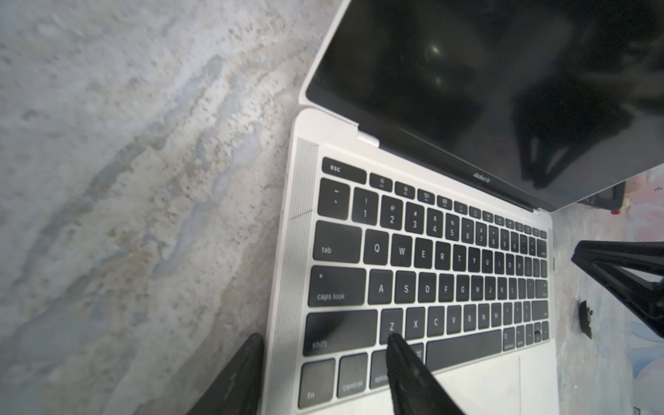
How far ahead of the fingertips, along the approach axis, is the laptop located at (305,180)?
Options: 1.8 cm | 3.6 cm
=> 3.6 cm
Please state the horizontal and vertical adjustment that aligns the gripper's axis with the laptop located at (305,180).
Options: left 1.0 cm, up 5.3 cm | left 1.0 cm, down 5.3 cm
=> left 1.0 cm, up 5.3 cm
